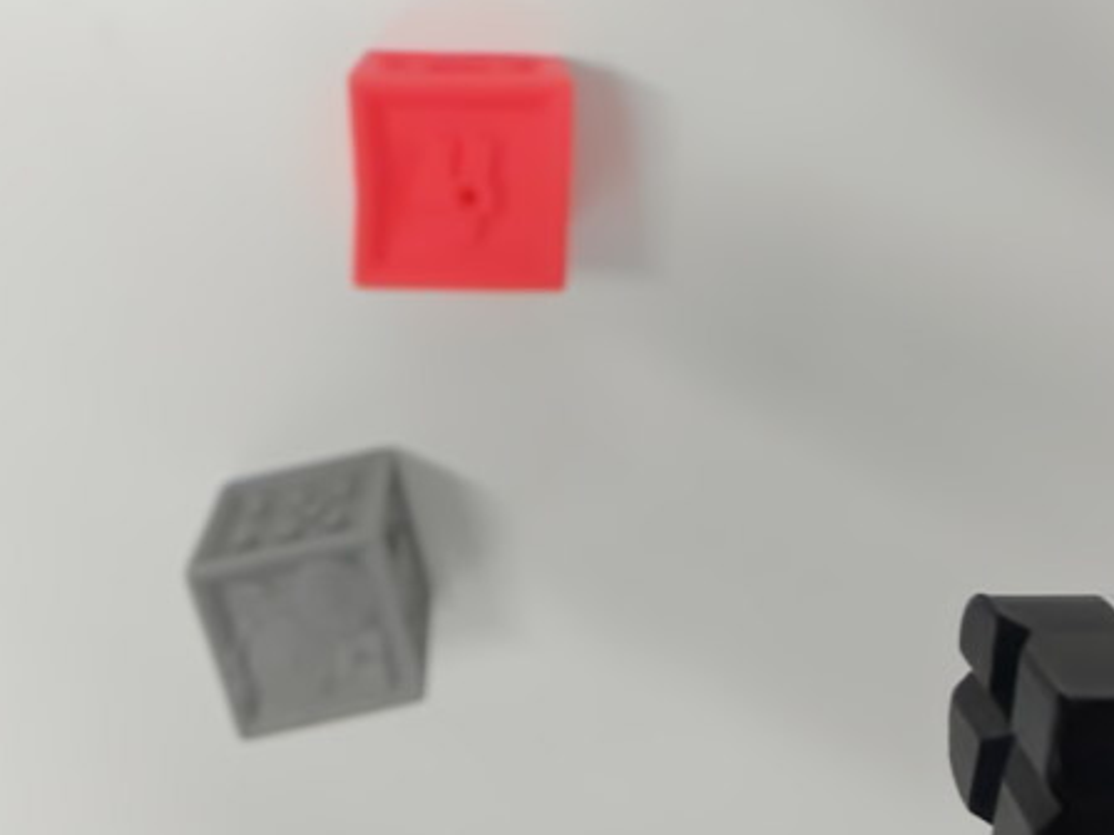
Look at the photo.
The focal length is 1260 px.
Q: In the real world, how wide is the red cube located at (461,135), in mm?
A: 52 mm
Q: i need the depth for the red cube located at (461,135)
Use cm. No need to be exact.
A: 31 cm
